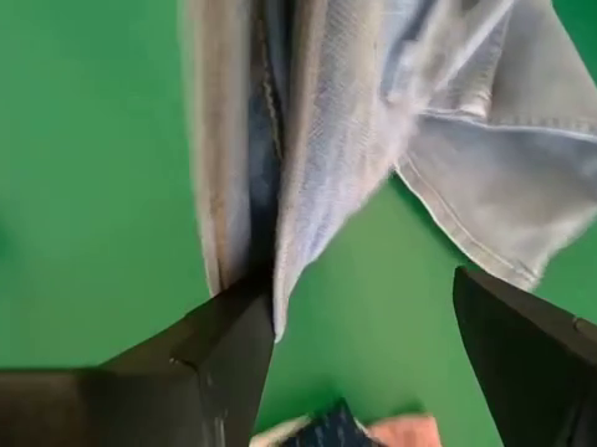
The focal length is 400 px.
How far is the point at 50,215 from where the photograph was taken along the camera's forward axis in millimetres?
361

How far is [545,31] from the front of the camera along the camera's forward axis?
33.2cm

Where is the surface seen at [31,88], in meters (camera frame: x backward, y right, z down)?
(-0.372, -0.236, -0.120)

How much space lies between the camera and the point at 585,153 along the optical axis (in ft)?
1.067

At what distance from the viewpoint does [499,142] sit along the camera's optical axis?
362mm

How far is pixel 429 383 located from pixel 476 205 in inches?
6.65

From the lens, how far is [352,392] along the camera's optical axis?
1.143ft

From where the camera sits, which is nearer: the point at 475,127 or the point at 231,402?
the point at 231,402

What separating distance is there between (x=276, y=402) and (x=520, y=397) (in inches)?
11.97

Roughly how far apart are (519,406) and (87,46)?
1.410ft

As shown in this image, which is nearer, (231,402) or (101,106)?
(231,402)

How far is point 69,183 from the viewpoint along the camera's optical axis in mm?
364

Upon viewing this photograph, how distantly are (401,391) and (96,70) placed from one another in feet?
1.308

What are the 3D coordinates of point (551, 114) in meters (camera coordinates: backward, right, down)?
(-0.321, 0.214, -0.092)

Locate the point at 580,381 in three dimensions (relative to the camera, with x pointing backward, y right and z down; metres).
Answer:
(-0.058, 0.043, 0.024)

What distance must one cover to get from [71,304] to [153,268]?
73 mm

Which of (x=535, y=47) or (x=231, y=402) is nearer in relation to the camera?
(x=231, y=402)

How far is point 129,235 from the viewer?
36.0 centimetres

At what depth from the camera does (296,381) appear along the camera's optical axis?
0.349 m

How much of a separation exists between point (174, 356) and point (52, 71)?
1.320 feet

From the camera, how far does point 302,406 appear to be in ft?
1.137
